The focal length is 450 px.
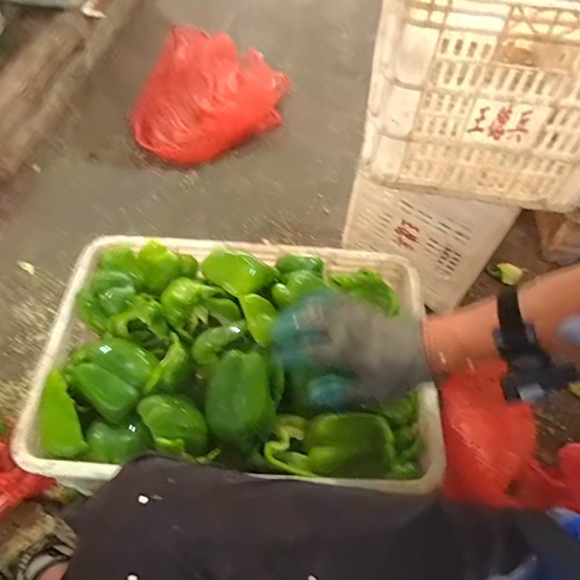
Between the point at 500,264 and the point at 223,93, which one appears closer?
the point at 500,264

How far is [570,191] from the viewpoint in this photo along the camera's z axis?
65.8cm

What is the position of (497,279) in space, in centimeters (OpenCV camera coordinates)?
(47.5, -2.5, 103.3)

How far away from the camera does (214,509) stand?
1.122ft

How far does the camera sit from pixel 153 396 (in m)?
0.574

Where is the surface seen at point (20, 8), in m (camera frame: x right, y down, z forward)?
(-0.788, -0.823, 1.320)

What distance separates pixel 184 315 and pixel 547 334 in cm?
45.0

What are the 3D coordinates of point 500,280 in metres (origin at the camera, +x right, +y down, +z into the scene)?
(0.483, -0.023, 1.034)

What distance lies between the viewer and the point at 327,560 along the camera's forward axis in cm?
35.0

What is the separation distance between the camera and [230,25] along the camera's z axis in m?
1.689

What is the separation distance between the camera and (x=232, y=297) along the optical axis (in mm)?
650

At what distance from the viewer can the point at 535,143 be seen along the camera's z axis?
0.611 metres

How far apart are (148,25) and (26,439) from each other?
1.612 meters

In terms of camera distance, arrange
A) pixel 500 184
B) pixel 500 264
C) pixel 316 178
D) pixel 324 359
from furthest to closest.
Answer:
pixel 316 178, pixel 500 264, pixel 500 184, pixel 324 359

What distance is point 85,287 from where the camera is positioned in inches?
25.58

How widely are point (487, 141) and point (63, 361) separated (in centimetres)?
64.8

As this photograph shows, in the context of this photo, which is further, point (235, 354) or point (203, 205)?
point (203, 205)

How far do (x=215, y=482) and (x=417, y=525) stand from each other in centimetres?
18.0

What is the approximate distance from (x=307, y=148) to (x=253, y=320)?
31.91 inches

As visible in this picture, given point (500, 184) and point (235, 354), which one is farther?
point (500, 184)

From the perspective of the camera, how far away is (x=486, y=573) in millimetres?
375

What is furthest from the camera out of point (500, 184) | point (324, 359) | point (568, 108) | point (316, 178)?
point (316, 178)

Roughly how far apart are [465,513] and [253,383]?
26.8 centimetres
